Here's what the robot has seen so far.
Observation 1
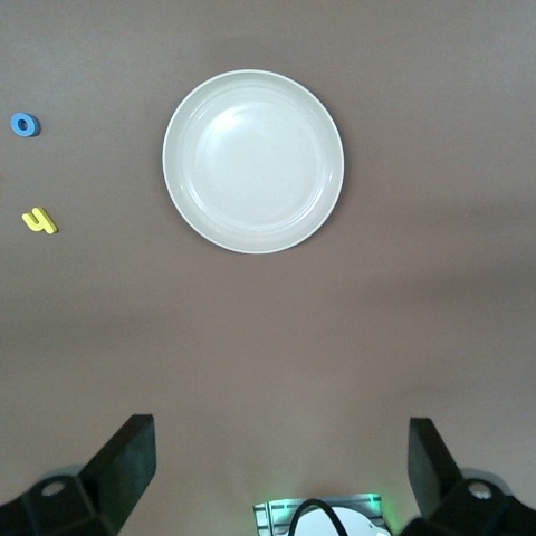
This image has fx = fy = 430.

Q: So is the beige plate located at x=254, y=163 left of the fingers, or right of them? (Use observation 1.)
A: It's left for the beige plate located at x=254, y=163.
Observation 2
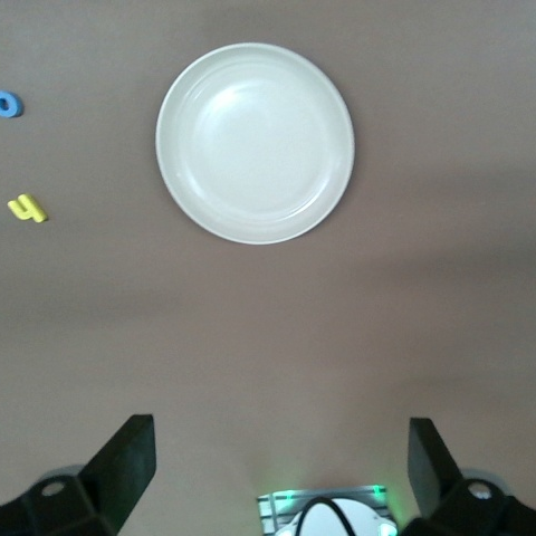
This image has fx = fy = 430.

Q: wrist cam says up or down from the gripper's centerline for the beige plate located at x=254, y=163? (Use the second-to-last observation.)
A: Up, in its own frame.
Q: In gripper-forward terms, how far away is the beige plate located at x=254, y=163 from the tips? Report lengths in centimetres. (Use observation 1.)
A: Looks like 34.8 cm.
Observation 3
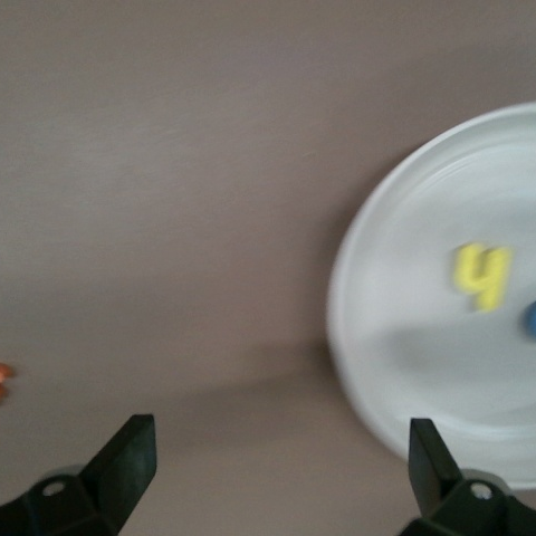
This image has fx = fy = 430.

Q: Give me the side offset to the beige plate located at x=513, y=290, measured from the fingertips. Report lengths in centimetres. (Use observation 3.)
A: It's 11.9 cm right.
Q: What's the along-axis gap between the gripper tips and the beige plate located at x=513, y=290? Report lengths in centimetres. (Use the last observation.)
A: Roughly 7.3 cm.
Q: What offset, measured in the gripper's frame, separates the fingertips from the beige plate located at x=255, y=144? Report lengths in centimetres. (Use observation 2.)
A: Roughly 4.9 cm left, 15.7 cm up and 31.1 cm forward.
